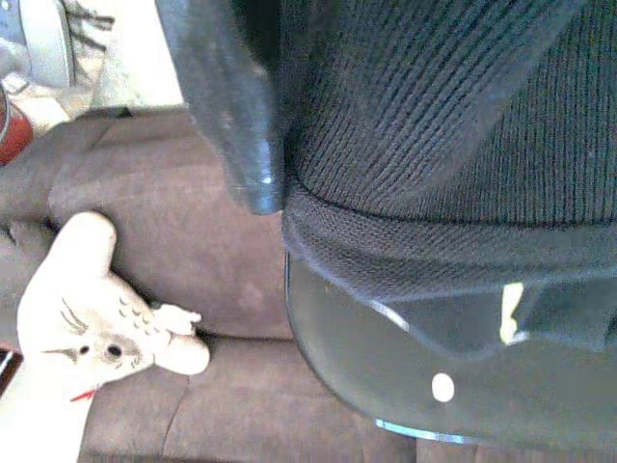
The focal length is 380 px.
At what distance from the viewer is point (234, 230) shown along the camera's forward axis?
0.66m

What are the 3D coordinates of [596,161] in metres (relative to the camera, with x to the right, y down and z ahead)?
(0.053, -0.014, 0.069)

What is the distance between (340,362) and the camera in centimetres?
36.8

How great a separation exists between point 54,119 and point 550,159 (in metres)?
1.24

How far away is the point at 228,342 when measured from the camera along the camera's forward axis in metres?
0.95

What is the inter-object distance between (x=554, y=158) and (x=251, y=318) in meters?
0.83

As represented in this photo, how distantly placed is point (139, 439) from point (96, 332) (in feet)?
1.20

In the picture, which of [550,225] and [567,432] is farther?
[567,432]

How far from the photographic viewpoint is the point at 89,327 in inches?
28.31

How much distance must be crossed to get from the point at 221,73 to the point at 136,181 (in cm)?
69.6

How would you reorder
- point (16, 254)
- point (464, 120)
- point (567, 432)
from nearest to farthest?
point (464, 120) → point (567, 432) → point (16, 254)

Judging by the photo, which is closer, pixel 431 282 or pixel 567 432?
pixel 431 282

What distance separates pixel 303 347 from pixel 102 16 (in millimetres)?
844

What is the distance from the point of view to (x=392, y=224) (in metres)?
0.07

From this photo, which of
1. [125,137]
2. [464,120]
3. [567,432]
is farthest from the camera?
[125,137]

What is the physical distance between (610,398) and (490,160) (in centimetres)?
33.5

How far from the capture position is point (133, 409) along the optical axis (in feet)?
3.07

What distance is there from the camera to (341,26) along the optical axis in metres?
0.06

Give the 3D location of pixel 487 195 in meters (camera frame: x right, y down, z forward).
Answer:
(0.035, -0.008, 0.073)

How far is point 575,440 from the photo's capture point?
31.2 centimetres

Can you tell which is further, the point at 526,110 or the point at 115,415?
the point at 115,415

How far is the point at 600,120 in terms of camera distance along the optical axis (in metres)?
0.07

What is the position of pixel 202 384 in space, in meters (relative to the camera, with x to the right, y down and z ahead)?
(-0.256, 0.359, 0.918)
